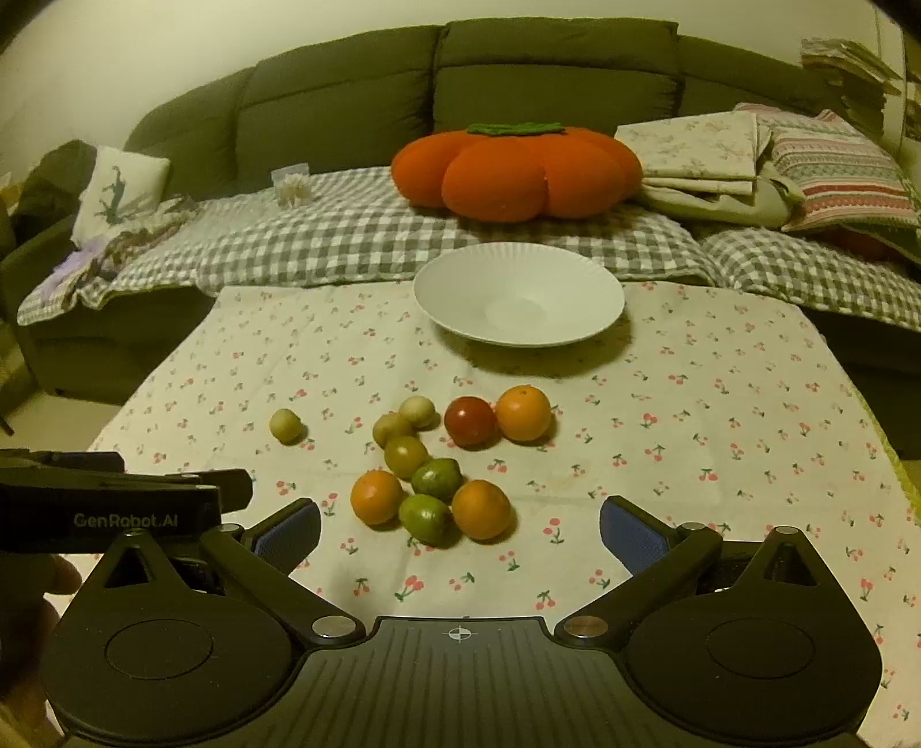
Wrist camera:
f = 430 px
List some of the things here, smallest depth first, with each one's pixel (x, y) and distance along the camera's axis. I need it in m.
- orange fruit: [480, 510]; 0.237 m
- green fruit: [426, 518]; 0.240 m
- orange fruit: [376, 497]; 0.250 m
- green fruit: [440, 478]; 0.262 m
- green fruit: [403, 455]; 0.281 m
- orange fruit: [523, 413]; 0.294 m
- red tomato: [469, 421]; 0.298 m
- green fruit: [392, 424]; 0.299 m
- green fruit: [419, 410]; 0.316 m
- green fruit: [284, 424]; 0.318 m
- orange pumpkin pillow: [526, 171]; 0.445 m
- white plate: [507, 294]; 0.460 m
- folded floral fabric: [716, 146]; 0.524 m
- checkered blanket: [356, 226]; 0.531 m
- clear plastic container: [290, 183]; 0.648 m
- green sofa: [355, 101]; 0.840 m

